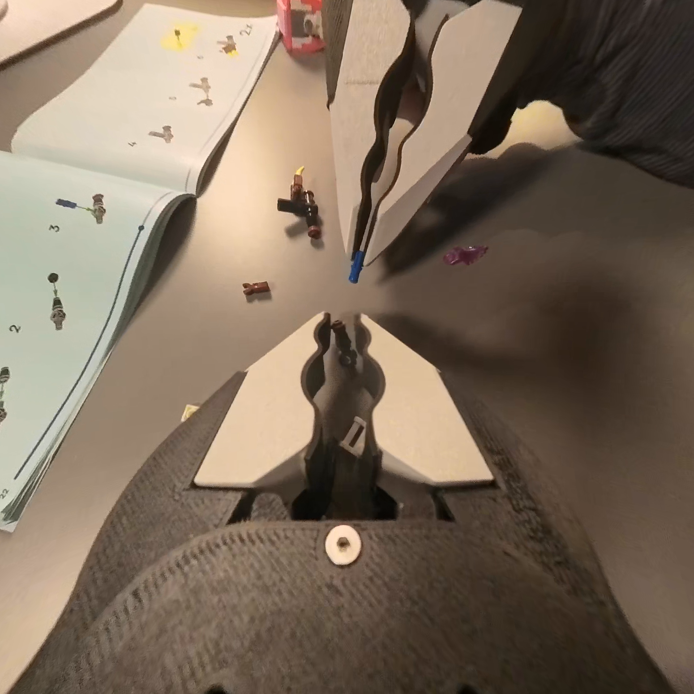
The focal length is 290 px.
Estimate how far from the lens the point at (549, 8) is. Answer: roughly 4.0 inches
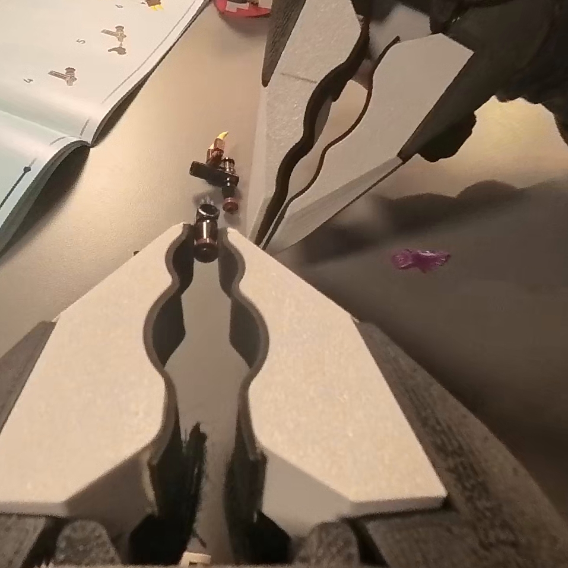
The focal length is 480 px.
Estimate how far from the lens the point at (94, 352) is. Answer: roughly 3.3 inches
